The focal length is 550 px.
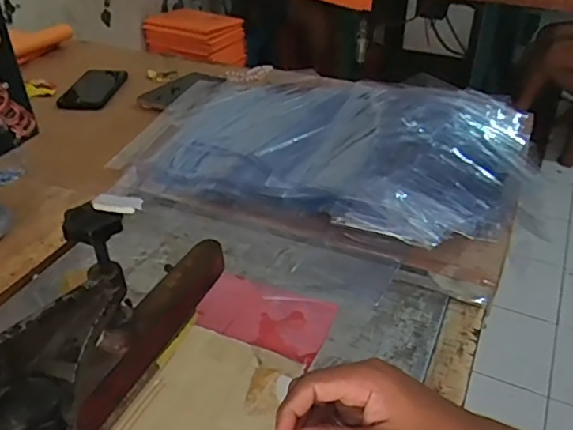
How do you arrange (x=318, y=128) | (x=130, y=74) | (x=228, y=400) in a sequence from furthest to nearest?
(x=130, y=74) > (x=318, y=128) > (x=228, y=400)

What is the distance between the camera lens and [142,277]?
58.2 cm

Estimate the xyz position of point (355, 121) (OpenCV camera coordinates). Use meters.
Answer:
(0.103, -0.141, 0.826)

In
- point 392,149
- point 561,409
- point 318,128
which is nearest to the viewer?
point 392,149

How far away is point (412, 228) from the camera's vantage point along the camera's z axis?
0.594 m

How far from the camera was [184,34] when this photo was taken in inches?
88.87

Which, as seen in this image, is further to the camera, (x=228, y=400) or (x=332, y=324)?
(x=332, y=324)

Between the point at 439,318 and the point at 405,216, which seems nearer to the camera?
the point at 439,318

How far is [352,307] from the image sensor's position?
0.541 m

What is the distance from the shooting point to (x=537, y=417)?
1.604 m

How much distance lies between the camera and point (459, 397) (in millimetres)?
465

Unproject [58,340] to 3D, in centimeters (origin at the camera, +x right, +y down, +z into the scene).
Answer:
(-13.2, 7.3, 31.9)

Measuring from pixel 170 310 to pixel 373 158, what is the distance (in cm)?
34.5

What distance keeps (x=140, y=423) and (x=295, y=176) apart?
1.134 feet

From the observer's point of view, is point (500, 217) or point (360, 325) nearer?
point (360, 325)

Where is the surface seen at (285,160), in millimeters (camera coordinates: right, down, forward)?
(-1, -69, 700)

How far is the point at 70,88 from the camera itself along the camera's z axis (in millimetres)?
962

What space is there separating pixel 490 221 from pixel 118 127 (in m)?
0.583

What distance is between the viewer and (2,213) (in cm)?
61.5

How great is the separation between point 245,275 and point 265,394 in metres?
0.160

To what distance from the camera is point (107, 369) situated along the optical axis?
0.373 metres

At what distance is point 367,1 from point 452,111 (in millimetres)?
1682

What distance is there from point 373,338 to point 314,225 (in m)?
0.162
